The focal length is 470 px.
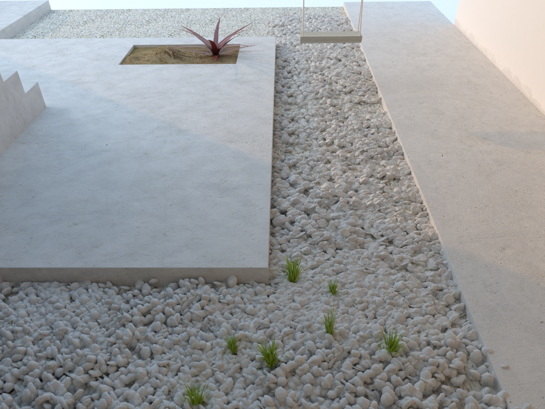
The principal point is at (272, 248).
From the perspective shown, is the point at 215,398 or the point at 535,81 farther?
the point at 535,81

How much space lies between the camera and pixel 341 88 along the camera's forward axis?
12.5ft

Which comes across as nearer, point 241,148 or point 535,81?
point 241,148

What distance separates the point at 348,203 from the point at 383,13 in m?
3.90

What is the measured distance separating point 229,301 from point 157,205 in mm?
751

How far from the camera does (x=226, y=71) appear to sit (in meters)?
3.90

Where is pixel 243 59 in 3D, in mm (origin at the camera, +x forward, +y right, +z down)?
(4116, -254, -1659)

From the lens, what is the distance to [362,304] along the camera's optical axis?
197 cm

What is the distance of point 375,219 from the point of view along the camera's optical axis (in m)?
2.44

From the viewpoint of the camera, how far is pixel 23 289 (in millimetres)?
2091

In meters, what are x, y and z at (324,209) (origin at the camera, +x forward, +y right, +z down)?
(2.53, 0.28, -0.21)

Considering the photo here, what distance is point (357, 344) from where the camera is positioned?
178 centimetres

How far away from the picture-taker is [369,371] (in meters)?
1.68

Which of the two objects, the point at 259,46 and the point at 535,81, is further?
the point at 259,46

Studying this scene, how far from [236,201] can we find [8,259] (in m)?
1.09

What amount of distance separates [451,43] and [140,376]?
4360 millimetres

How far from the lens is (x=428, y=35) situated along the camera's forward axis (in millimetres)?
4774

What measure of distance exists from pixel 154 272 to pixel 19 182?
1.13m

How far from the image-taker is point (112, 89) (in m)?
3.64

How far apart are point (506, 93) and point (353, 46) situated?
1633 mm

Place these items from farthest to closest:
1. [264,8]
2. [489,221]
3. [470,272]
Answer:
[264,8]
[489,221]
[470,272]

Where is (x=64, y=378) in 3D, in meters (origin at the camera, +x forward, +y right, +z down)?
(1.73, -0.77, 0.48)

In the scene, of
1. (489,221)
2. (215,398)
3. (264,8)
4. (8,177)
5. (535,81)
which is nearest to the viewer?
(215,398)
